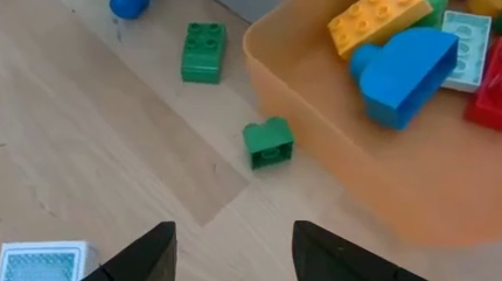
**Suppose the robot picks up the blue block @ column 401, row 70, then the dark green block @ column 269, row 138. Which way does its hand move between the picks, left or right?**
left

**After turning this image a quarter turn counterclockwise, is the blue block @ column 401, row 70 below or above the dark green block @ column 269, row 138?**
above

